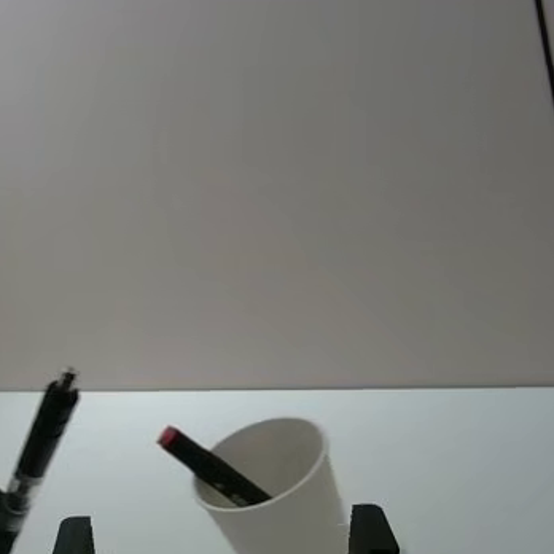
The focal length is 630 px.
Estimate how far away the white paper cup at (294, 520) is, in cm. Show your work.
Physical span ≈ 7.3 cm
Opposite edges: (228, 540), (343, 507)
Span in the image = √((343 - 228)² + (540 - 507)²) = 120 px
Distance from the camera = focal length × physical span / span in the image = 630 × 7.3 / 120 = 38.3 cm
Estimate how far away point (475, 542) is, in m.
0.412
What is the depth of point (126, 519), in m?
0.612
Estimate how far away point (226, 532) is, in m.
0.372
